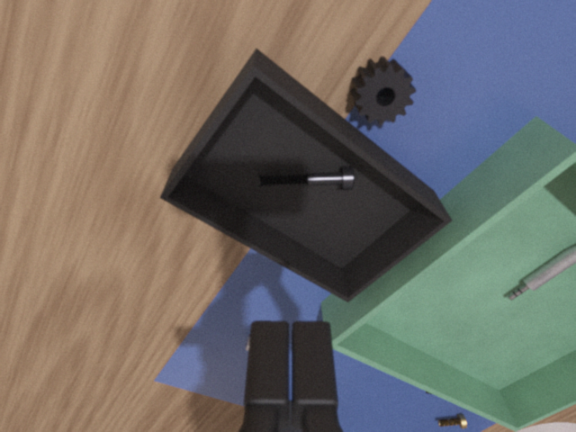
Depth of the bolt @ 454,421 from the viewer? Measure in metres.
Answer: Approximately 0.333 m.
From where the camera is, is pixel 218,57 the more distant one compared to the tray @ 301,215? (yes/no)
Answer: no
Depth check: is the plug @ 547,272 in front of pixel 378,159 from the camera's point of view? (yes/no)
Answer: no
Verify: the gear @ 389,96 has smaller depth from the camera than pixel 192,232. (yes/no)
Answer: yes
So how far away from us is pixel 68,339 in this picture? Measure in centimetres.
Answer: About 26.6 cm from the camera.
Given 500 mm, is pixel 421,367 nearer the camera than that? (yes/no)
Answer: yes
